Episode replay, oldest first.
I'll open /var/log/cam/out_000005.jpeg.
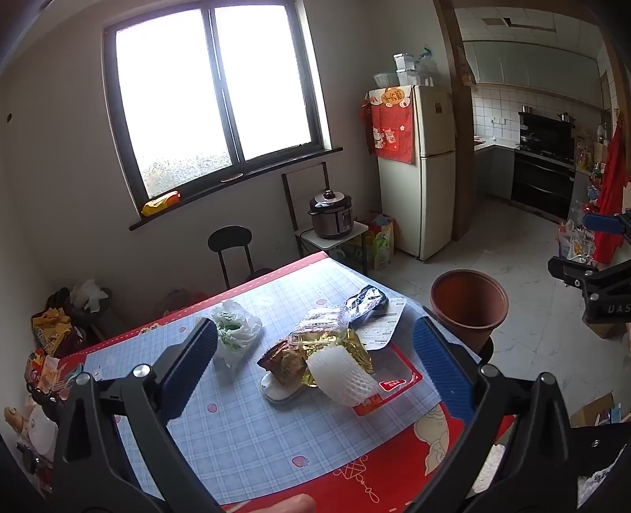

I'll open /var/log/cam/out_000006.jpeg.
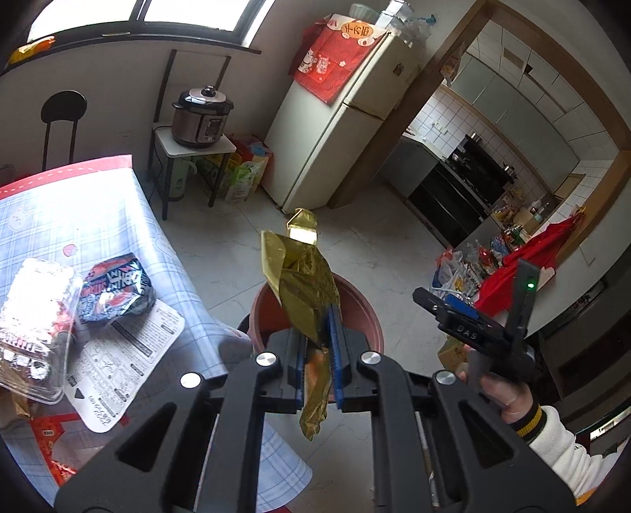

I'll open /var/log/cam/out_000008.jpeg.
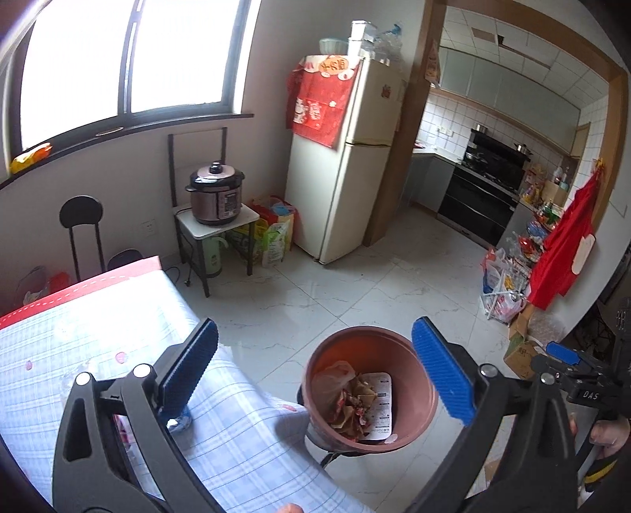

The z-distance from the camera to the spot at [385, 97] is 115.3 centimeters.
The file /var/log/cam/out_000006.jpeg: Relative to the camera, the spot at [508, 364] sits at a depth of 15.8 centimeters.
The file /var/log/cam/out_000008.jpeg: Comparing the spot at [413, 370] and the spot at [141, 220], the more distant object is the spot at [141, 220].
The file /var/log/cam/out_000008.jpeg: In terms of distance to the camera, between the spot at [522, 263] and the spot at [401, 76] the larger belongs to the spot at [522, 263].
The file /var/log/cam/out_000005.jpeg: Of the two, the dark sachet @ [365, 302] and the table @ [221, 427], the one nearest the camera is the table.
